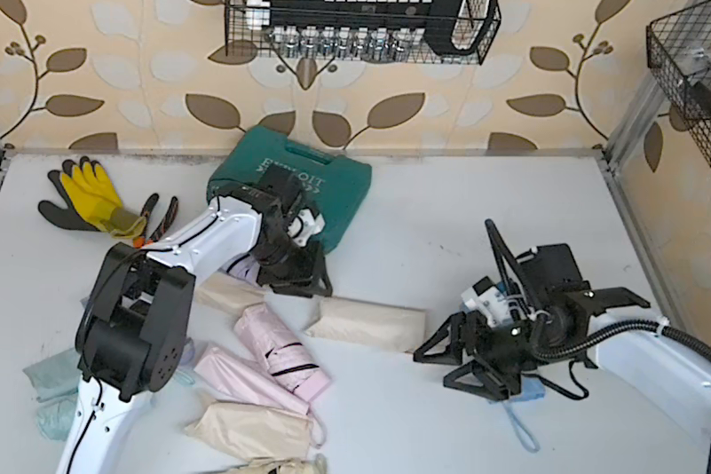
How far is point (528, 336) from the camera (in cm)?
75.5
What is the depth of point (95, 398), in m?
0.641
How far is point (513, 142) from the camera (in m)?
1.252
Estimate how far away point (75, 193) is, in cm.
113.4
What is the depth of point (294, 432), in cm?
88.5
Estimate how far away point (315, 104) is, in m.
1.186
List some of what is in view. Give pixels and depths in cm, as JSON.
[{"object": "pink empty umbrella sleeve", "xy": [229, 379], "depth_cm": 90.7}, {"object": "cream empty umbrella sleeve", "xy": [256, 426], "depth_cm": 88.2}, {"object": "black socket bit holder", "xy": [459, 10], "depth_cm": 85.3}]
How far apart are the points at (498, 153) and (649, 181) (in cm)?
27.0
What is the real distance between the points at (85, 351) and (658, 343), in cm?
52.4
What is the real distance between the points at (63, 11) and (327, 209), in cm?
53.3
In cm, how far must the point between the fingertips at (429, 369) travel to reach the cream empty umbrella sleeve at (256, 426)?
24.3
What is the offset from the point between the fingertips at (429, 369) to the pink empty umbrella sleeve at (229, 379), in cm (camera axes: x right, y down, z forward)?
-26.5, 2.4, 4.7
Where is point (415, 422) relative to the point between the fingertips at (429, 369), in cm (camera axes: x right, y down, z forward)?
-0.6, 8.6, 5.1
